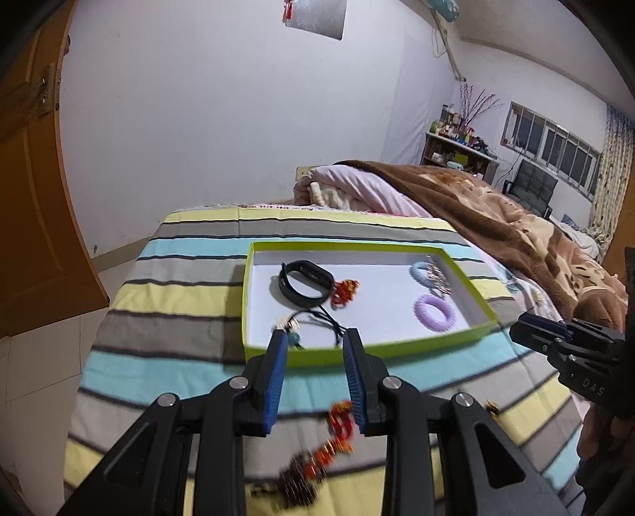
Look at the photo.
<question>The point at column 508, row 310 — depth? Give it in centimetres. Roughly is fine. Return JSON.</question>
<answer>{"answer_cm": 28}</answer>
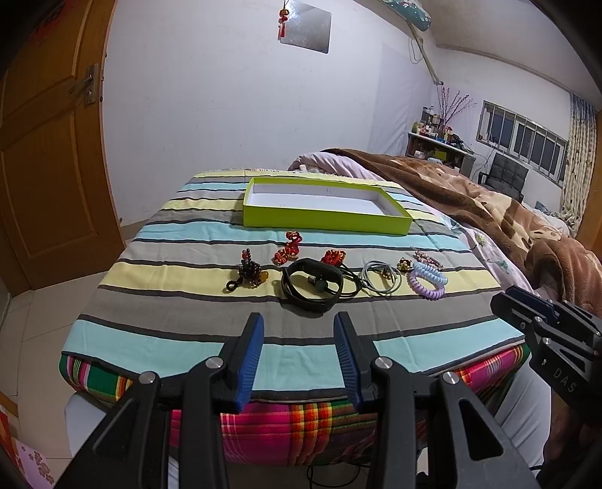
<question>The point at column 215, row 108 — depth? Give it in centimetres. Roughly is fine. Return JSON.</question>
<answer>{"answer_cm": 107}</answer>
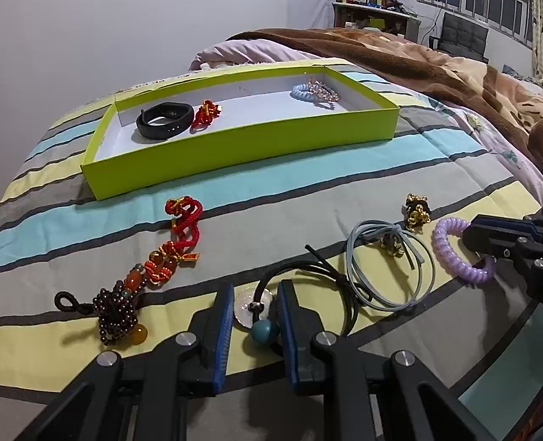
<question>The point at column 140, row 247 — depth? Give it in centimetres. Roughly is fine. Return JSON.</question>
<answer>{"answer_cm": 15}</answer>
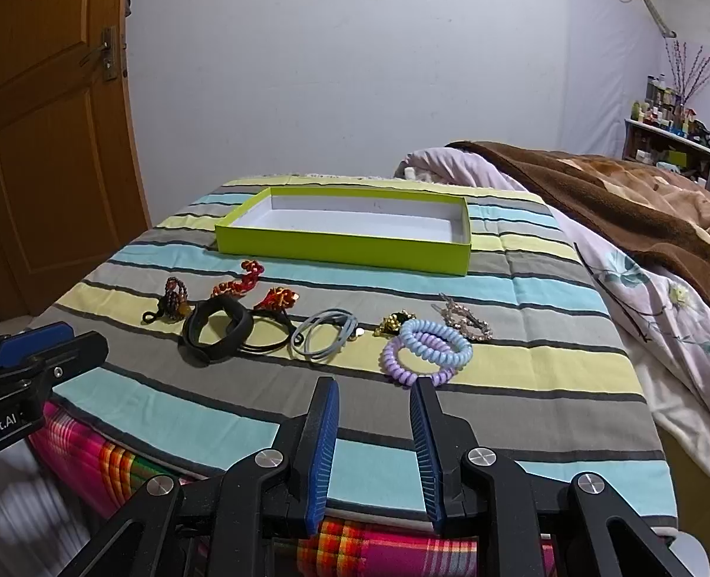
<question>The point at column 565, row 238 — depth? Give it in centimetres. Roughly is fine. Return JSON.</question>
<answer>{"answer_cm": 42}</answer>
